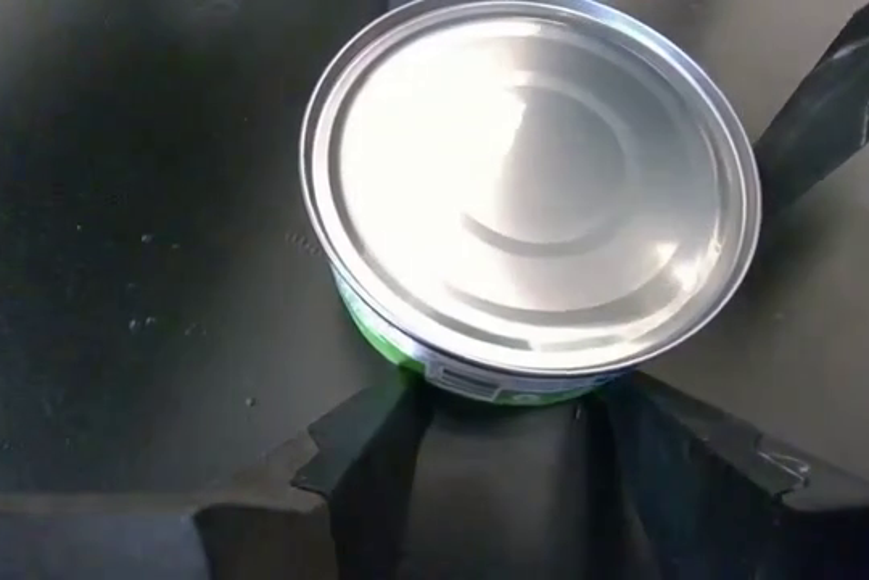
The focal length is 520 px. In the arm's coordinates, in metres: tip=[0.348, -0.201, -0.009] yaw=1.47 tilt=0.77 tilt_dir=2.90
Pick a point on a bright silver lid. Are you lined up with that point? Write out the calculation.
Bright silver lid: pixel (530, 171)
Going straight down, the gripper lands at: (516, 385)
Gap right in the image ≈ -0.005 m, ignoring height (the point only appears right of the landing spot because of the viewpoint)
Gap up in the image ≈ 0.027 m
Image right, in the arm's axes = (cos(yaw), sin(yaw)) = (cos(1.47), sin(1.47)) = (0.101, 0.995)
Image up, in the arm's axes = (-sin(yaw), cos(yaw)) = (-0.995, 0.101)
Move = gap right × image right + gap up × image up = -0.005 × (0.101, 0.995) + 0.027 × (-0.995, 0.101) = (-0.027, -0.002) m
Goal = tip + move = (0.348, -0.201) + (-0.027, -0.002) = (0.321, -0.203) m
Distance to move = √((-0.027)² + (-0.002)²) = 0.027 m
Lined up (within 0.02 m)? 0.027 ≥ 0.02, so no
